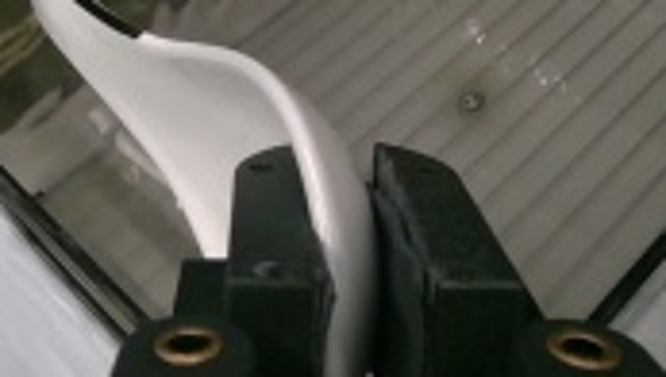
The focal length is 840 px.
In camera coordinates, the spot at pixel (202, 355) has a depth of 6.8 centimeters.
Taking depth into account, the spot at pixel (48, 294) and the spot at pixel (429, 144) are 12.0 centimeters apart.
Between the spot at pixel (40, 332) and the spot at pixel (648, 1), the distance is 21.9 centimeters.
